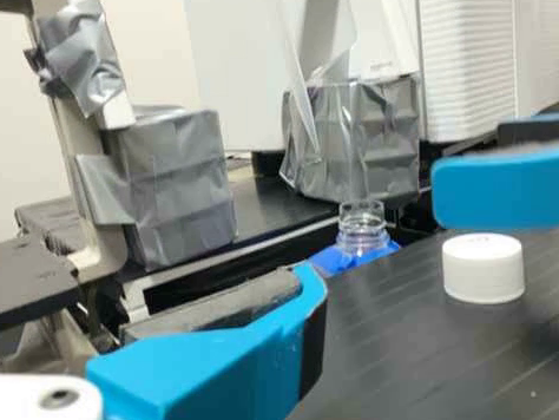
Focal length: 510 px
I want the depth gap: how far behind the spot at pixel 370,100 is the spot at pixel 554,6? Answer in a sentence. -> From the viewpoint, the spot at pixel 554,6 is farther than the spot at pixel 370,100 by approximately 21.3 centimeters.
I want the depth gap: how far behind the spot at pixel 38,260 is the spot at pixel 362,123? Answer in a sentence. -> From the viewpoint, the spot at pixel 362,123 is farther than the spot at pixel 38,260 by approximately 9.7 centimeters.
I want the depth gap: how far behind the spot at pixel 413,145 is the spot at pixel 74,228? Answer in a sentence. -> From the viewpoint, the spot at pixel 74,228 is farther than the spot at pixel 413,145 by approximately 8.4 centimeters.
How far is the spot at pixel 408,19 from me, looking through this camera? Tell me briefly. -> The depth of the spot at pixel 408,19 is 49.9 centimeters.
The spot at pixel 370,100 is how far from the spot at pixel 38,260? Answer in a sentence. -> The Euclidean distance from the spot at pixel 38,260 to the spot at pixel 370,100 measures 30.5 centimeters.
